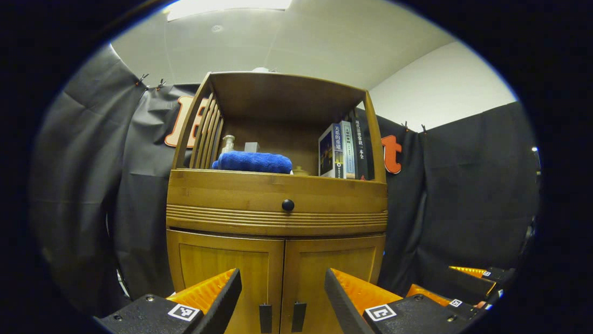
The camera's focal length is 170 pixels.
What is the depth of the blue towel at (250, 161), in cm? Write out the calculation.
Physical size ~ 17.2 cm
Edge pixels: (218, 159), (291, 164)
Apparent size = sqrt((291 - 218)**2 + (164 - 159)**2) = 73 px
Depth = focal length * physical size / apparent size = 170 * 17.2 / 73 = 40.1 cm
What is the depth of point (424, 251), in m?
0.701
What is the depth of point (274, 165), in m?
0.385
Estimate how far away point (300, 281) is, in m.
0.354
